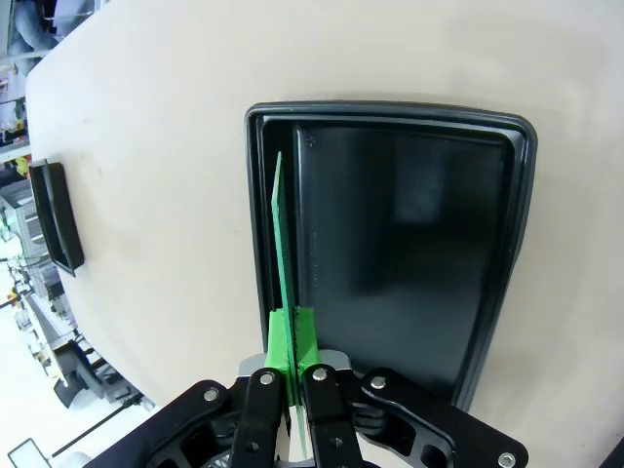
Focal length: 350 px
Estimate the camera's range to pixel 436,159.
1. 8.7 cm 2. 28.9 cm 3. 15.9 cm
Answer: 3
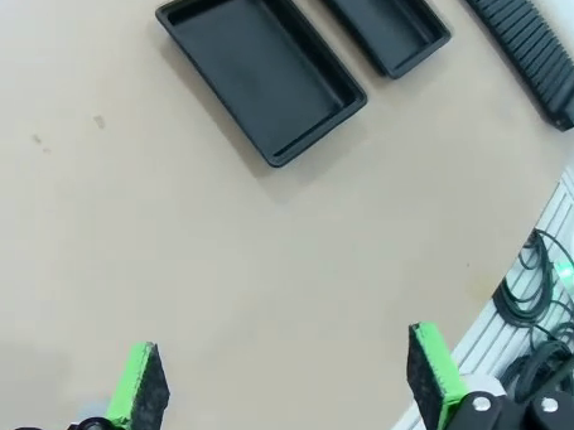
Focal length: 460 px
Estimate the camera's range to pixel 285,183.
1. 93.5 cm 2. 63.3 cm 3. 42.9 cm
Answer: 3
